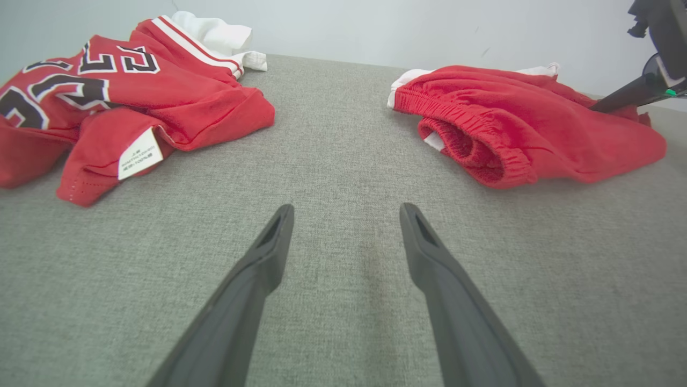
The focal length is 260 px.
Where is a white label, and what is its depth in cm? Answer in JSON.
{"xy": [141, 155], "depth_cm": 15.0}
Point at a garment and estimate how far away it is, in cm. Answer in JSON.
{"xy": [156, 82], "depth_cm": 17.8}
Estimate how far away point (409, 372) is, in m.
0.12
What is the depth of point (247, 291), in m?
0.07
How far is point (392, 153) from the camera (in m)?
0.20
